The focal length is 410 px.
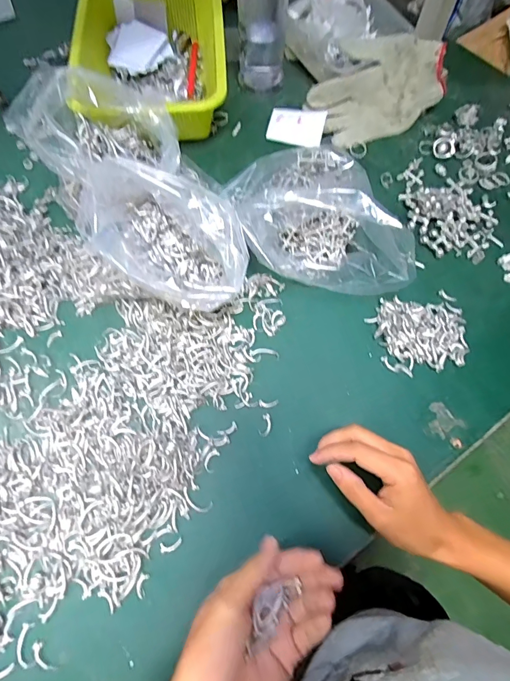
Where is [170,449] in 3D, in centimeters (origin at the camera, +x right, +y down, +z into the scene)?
(-7.8, 10.0, 37.8)

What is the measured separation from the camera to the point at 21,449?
1.279 ft

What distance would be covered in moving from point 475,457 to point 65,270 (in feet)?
3.579

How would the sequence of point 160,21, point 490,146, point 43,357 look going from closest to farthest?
point 43,357 → point 490,146 → point 160,21

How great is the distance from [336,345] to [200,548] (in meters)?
0.236

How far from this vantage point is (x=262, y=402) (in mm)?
410

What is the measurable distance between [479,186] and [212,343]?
0.398m

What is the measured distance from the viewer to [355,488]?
13.01 inches

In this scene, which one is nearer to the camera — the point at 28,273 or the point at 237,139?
the point at 28,273

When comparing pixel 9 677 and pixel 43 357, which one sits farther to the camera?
pixel 43 357

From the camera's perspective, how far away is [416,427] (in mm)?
402

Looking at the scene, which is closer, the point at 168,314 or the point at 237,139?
the point at 168,314

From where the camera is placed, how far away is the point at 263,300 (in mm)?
456

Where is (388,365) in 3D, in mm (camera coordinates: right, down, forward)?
(140, 26, 426)

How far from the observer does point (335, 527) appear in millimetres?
371

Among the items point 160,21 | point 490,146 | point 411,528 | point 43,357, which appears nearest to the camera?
point 411,528

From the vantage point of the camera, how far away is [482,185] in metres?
0.526

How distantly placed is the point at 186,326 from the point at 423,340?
0.250 metres

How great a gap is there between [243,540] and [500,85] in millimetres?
706

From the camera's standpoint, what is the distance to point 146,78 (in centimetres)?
58.5

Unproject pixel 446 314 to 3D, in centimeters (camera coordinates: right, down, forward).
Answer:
(20.8, -2.8, 44.4)

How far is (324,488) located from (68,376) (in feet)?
0.919

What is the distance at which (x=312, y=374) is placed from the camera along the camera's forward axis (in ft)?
1.393
